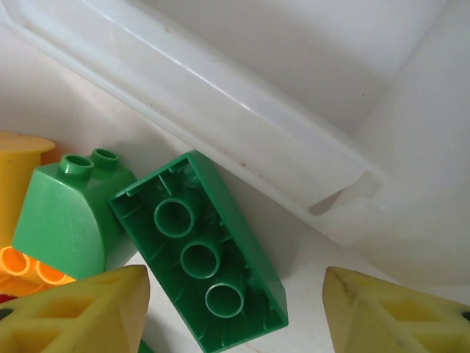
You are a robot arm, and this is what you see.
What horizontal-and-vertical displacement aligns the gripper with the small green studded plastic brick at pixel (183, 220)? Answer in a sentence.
Lining up the fingers on the small green studded plastic brick at pixel (183, 220) means moving them 1.8 centimeters left and 1.5 centimeters up.
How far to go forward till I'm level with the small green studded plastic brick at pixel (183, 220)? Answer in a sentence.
In the gripper's forward direction, the gap from the tips to the small green studded plastic brick at pixel (183, 220) measures 1.2 centimeters.
